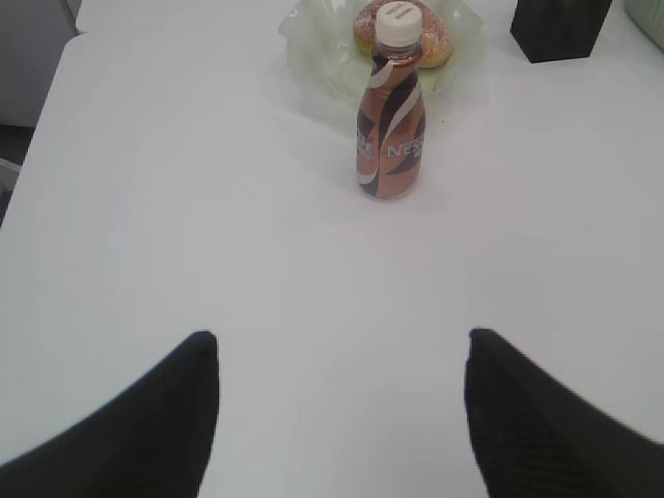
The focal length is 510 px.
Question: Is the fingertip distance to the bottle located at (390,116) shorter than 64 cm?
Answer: yes

